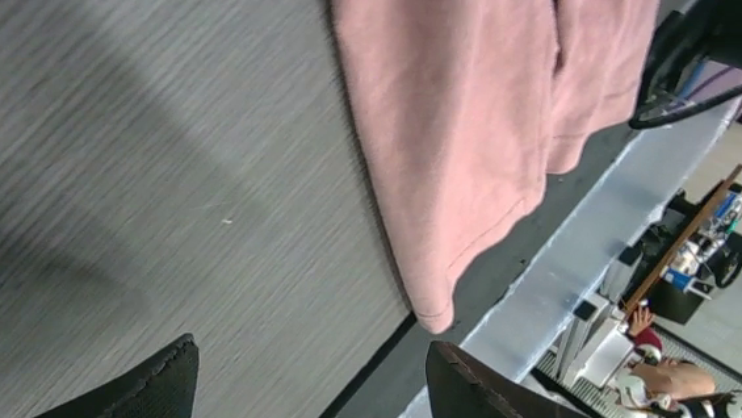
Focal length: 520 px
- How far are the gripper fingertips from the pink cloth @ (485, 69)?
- roughly 4.8 inches
